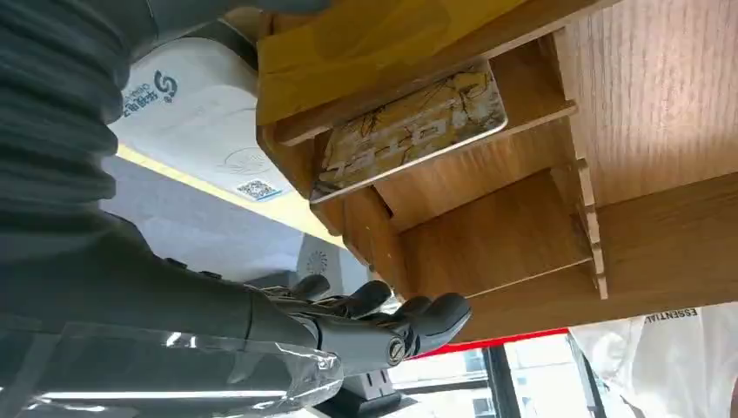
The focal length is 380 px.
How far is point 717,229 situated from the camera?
17.8 cm

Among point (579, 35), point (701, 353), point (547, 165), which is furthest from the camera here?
point (701, 353)

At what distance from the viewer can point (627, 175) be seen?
7.41 inches

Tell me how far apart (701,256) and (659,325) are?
2.226ft

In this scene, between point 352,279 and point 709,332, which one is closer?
point 709,332

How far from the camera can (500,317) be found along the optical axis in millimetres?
216

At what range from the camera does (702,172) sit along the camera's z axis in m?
0.18

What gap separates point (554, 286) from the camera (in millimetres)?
206

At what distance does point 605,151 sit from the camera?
178 mm

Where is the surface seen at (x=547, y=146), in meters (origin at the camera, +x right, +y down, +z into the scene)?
(0.085, -0.031, 0.180)

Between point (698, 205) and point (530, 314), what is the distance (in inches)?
3.86

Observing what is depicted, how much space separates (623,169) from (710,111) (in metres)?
0.04

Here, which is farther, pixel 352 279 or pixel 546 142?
pixel 352 279

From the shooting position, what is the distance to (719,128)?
0.542ft

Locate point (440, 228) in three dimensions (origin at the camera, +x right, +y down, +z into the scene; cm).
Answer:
(4.1, 1.0, 22.0)

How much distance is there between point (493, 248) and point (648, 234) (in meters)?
0.08

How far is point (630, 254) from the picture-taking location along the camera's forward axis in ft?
0.63
